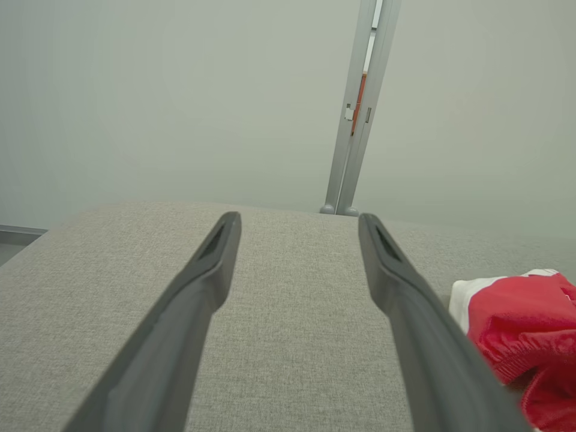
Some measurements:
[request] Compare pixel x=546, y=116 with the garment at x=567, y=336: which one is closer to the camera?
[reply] the garment at x=567, y=336
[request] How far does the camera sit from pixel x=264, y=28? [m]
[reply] 0.599 m
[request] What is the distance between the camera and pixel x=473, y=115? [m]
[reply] 0.674 m
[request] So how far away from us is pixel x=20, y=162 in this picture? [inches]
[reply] 29.0 in
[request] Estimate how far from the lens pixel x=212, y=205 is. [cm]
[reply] 46.8 cm
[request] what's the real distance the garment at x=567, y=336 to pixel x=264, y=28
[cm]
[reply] 67.3 cm
